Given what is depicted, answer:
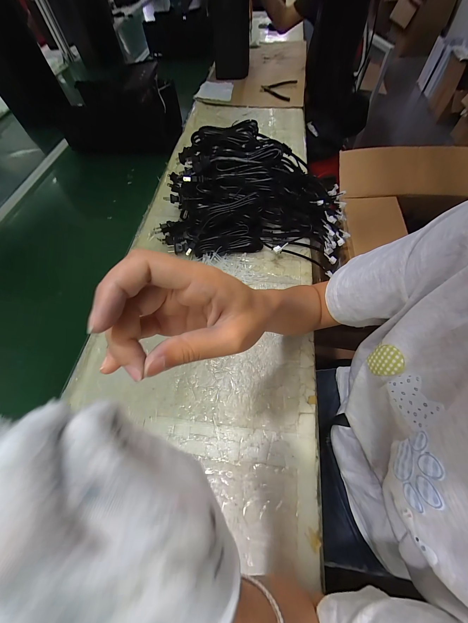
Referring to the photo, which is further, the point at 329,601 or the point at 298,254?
the point at 298,254

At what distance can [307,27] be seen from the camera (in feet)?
3.712

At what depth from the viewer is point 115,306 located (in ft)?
0.375

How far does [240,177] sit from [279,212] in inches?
4.62

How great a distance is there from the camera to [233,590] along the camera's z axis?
4.27 inches

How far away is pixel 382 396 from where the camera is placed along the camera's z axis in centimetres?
30.4

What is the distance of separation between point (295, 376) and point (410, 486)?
19.3cm

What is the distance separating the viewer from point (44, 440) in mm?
75

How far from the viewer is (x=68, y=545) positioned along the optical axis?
63 millimetres

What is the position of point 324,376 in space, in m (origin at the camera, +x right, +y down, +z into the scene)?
(0.232, 0.168, 0.601)

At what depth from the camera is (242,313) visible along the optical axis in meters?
0.162

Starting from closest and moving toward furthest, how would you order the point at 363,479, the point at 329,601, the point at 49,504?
the point at 49,504
the point at 329,601
the point at 363,479

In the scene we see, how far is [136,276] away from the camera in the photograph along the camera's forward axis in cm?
12.0

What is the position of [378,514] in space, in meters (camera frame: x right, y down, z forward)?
(0.227, 0.320, 0.369)

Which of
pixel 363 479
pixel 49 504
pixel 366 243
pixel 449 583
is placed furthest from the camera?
pixel 366 243

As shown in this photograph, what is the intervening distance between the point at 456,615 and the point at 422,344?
20.6 cm

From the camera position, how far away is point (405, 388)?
0.260 meters

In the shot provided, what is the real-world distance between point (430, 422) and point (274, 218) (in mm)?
483

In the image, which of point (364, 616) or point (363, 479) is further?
point (363, 479)

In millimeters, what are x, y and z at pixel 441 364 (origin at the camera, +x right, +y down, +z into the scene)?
(199, 51, 224)

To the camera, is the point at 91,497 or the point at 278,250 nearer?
the point at 91,497

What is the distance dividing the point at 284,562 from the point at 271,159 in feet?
2.195

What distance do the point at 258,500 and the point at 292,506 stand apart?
45 mm
